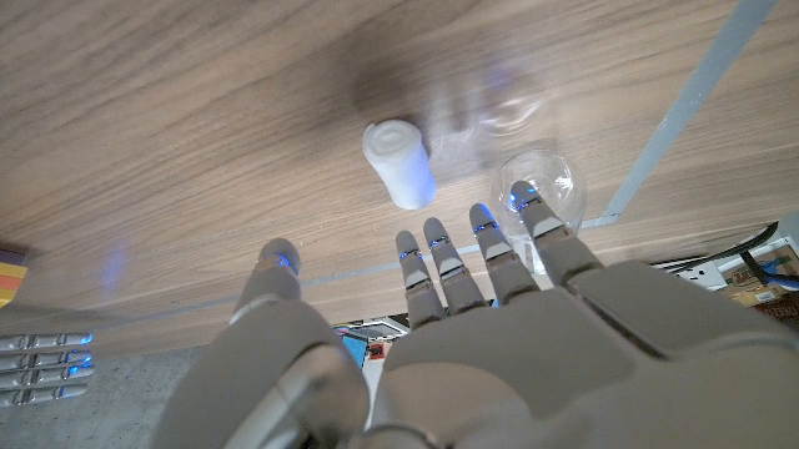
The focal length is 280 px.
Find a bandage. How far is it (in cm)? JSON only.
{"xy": [398, 162], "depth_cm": 15.8}
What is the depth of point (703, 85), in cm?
16.5
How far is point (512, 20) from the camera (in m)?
0.127
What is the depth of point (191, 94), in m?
0.146
